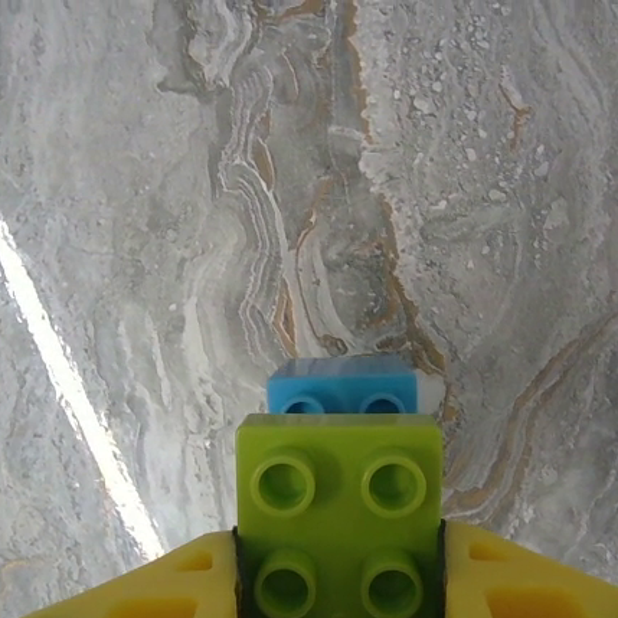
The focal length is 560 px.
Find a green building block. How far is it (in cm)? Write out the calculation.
Location: (337, 490)
Edge pixels: (244, 553), (435, 553)
Span in pixels = 435 - 244 = 191 px
Actual span ≈ 2.8 cm
Depth = focal length * actual span / span in pixels = 560 * 2.8 / 191 = 8.2 cm
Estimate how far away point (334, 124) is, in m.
0.19
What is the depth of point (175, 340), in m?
0.20
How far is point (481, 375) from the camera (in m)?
0.19
